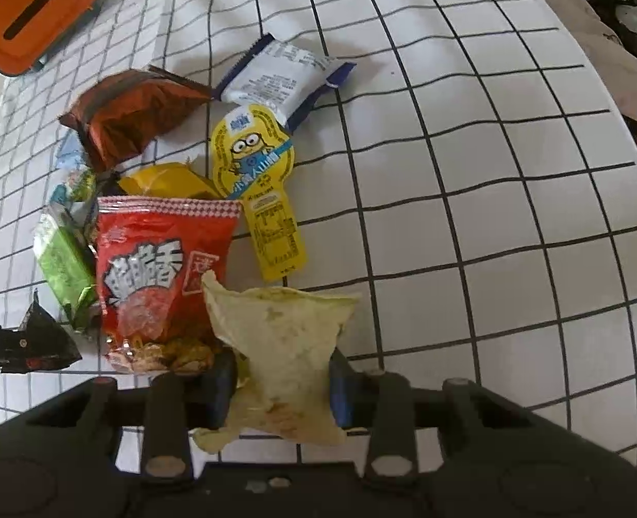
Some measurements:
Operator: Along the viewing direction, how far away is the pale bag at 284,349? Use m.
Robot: 0.13 metres
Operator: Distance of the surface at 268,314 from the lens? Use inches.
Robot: 5 inches
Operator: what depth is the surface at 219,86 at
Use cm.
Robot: 25 centimetres
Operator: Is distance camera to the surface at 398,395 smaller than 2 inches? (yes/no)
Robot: no
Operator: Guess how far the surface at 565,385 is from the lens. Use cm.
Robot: 15 centimetres
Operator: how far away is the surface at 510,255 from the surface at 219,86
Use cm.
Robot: 22 centimetres
